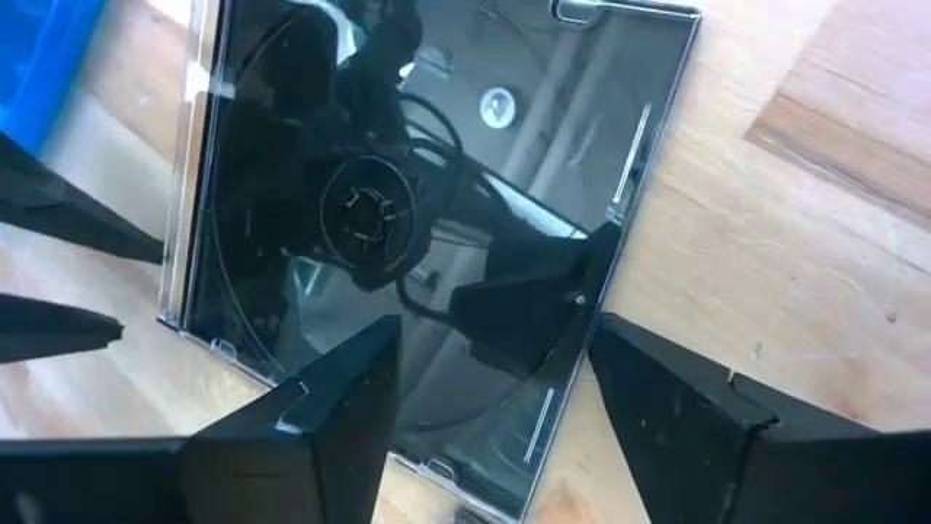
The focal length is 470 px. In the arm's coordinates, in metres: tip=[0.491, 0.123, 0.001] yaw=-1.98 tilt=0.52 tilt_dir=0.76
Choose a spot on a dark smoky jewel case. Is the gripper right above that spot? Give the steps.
Dark smoky jewel case: pixel (393, 189)
Where the gripper would land: (518, 338)
Offset right in the image ≈ -0.035 m
Offset up in the image ≈ 0.035 m
Image right, in the arm's axes = (cos(yaw), sin(yaw)) = (cos(-1.98), sin(-1.98)) = (-0.398, -0.917)
Image up, in the arm's axes = (-sin(yaw), cos(yaw)) = (0.917, -0.398)
Move = offset right · image right + offset up · image up = -0.035 · (-0.398, -0.917) + 0.035 · (0.917, -0.398) = (0.046, 0.018) m
Goal = tip + move = (0.491, 0.123) + (0.046, 0.018) = (0.537, 0.141) m
Length of the move = √(0.046² + 0.018²) = 0.049 m
Lined up (within 0.02 m)? 0.049 ≥ 0.02, so no
